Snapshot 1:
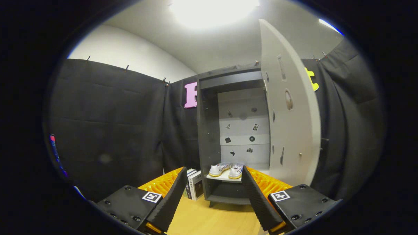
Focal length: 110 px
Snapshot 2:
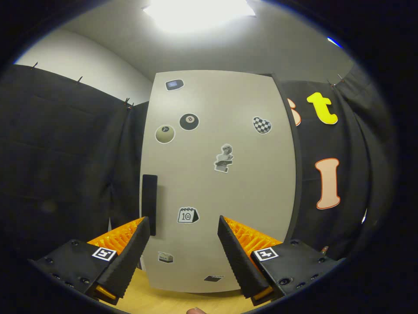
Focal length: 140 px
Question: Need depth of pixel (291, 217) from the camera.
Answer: 28.0 centimetres

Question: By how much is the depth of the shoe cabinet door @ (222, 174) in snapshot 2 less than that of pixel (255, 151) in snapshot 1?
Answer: 34.3 centimetres

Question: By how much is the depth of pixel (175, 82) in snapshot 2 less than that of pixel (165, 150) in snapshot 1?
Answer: 61.9 centimetres

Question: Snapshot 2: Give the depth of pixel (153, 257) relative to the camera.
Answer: 30.5 centimetres

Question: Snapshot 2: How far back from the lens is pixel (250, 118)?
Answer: 35.6 centimetres

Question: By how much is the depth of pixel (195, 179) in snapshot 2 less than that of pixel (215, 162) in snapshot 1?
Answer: 34.2 centimetres

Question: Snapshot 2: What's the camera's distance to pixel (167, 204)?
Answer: 33.6 centimetres

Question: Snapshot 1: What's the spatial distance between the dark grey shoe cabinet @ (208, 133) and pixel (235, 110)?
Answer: 27.8 centimetres

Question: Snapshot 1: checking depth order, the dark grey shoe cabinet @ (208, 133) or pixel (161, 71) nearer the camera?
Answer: the dark grey shoe cabinet @ (208, 133)

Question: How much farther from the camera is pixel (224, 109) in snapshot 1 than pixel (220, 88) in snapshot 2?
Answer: 42.3 centimetres

